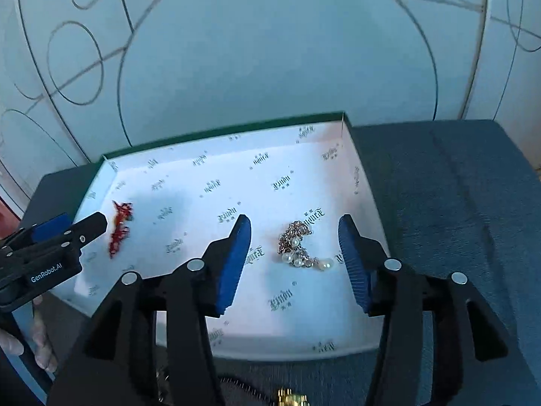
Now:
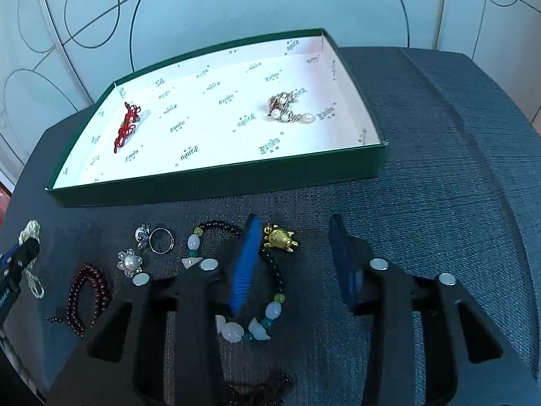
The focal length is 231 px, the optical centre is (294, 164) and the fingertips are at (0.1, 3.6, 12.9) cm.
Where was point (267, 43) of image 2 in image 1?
[275, 130]
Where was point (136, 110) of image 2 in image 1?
[127, 208]
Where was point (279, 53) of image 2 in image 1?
[289, 141]
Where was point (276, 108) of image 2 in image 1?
[287, 251]
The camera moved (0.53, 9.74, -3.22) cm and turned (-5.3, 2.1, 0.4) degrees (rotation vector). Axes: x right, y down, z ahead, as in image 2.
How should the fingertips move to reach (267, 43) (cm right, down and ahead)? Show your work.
Same point in image 1: (275, 130)
Lens distortion: too large to triangulate
Estimated depth ≈ 26.7 cm
Right of the camera ≈ -3.5 cm
Down from the camera ≈ -15.5 cm
From the fingertips = (right, down, depth) − fingertips = (-3.5, -15.5, 26.7) − (0.1, 3.6, 12.9) = (-3.6, -19.1, 13.8) cm
Between the fingers? no
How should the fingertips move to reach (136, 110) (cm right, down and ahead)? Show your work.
Same point in image 1: (127, 208)
Lens distortion: too large to triangulate
Estimated depth ≈ 22.3 cm
Right of the camera ≈ -19.0 cm
Down from the camera ≈ -6.4 cm
From the fingertips = (right, down, depth) − fingertips = (-19.0, -6.4, 22.3) − (0.1, 3.6, 12.9) = (-19.1, -10.0, 9.4) cm
Between the fingers? no
